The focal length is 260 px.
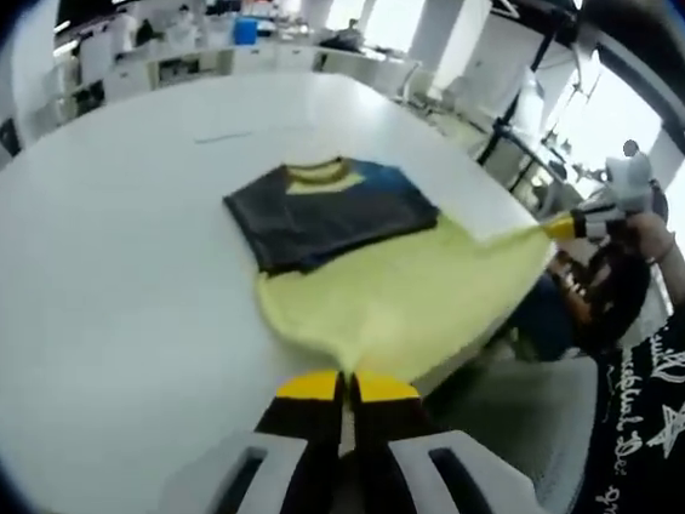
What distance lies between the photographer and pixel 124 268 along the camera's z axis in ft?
0.792

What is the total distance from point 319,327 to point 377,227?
0.177m

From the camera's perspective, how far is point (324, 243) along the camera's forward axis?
0.325 m

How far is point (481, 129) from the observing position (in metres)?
3.774

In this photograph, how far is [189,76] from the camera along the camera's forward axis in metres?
2.852

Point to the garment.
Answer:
(395, 306)

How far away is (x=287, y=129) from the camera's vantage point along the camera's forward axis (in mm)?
529

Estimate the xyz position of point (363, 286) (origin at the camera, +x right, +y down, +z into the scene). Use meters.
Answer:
(0.023, 0.034, 0.291)

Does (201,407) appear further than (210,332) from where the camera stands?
No

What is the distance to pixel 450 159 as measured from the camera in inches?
24.97

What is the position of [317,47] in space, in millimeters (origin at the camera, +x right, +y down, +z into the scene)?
(-248, -2026, 1879)

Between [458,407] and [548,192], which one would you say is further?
[548,192]

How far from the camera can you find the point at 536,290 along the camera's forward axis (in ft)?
2.397

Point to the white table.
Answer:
(92, 293)

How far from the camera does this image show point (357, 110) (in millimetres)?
705

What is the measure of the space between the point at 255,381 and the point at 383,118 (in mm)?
771

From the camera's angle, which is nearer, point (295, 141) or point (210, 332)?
point (210, 332)

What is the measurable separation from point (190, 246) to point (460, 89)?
147.64 inches

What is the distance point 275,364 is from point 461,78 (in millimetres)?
3934
